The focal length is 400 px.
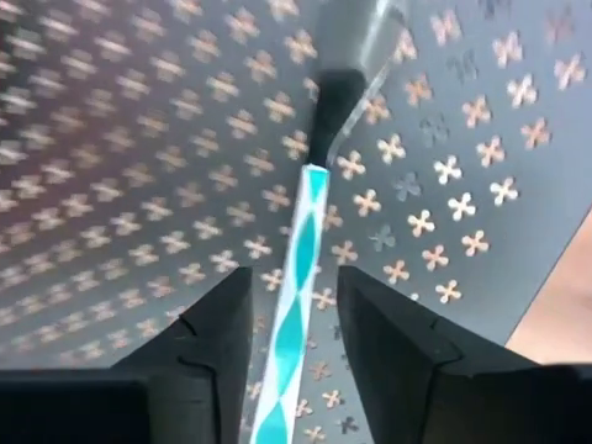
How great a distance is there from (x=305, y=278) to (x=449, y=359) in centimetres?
5.8

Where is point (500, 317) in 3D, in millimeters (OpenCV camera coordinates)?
(60, 28, 124)

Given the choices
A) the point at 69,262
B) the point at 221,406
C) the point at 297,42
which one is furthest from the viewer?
the point at 69,262

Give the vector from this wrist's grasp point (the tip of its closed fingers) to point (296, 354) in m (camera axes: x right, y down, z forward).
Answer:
(-0.002, 0.023, 0.014)

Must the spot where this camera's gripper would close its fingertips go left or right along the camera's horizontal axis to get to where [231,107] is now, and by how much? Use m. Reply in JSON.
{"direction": "left", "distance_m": 0.020}

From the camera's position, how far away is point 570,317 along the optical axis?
26.9cm

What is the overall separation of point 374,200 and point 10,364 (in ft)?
0.458

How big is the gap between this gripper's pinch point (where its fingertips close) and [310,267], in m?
0.008

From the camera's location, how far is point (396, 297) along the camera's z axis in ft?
0.282

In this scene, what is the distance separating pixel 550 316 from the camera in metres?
0.270

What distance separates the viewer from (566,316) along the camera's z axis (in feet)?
0.883

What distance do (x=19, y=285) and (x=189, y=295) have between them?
5.9 centimetres

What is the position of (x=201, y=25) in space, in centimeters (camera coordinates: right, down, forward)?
(-2.5, -5.2, 10.4)

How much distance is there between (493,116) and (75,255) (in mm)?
128

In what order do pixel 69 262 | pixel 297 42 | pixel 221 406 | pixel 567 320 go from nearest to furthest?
pixel 221 406, pixel 297 42, pixel 69 262, pixel 567 320

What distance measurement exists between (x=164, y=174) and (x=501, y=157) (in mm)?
93

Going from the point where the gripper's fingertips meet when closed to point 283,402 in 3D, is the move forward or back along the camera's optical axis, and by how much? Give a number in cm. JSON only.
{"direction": "forward", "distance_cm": 1.9}

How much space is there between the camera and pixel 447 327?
0.073 meters

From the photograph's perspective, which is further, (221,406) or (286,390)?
(286,390)

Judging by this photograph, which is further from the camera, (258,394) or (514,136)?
(258,394)

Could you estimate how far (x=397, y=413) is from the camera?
7.2 cm

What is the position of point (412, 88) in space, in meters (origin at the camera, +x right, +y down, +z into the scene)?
(0.030, -0.035, 0.106)

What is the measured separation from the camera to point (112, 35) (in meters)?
0.105

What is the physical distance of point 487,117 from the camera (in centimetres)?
10.7

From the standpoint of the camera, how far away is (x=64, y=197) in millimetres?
118

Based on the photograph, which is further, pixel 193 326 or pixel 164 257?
pixel 164 257

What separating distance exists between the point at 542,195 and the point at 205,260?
97 mm
